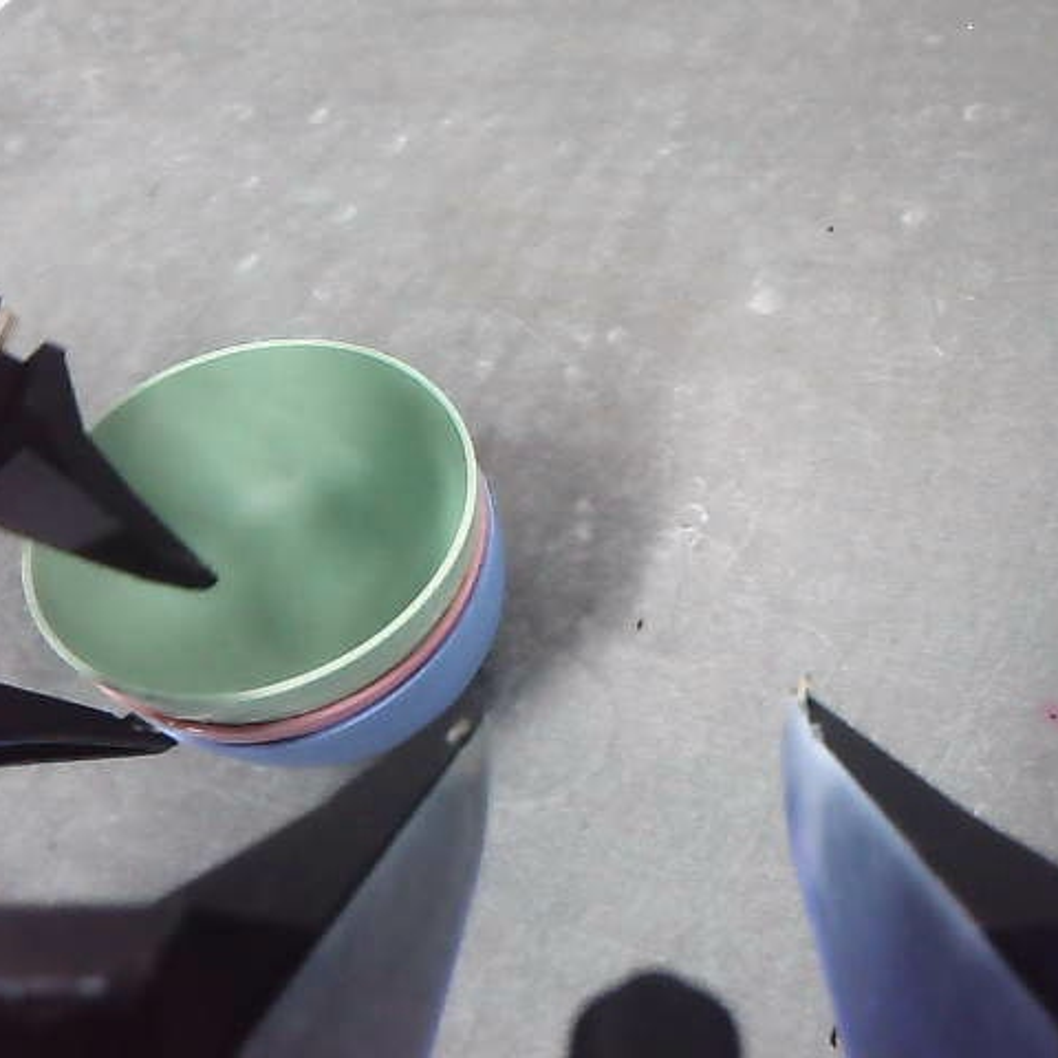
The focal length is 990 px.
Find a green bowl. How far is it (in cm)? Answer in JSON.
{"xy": [309, 463], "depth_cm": 40.9}
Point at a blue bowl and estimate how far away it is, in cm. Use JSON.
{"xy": [384, 726], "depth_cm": 34.3}
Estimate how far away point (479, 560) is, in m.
0.347
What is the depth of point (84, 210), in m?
0.661
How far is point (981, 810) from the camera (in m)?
0.337
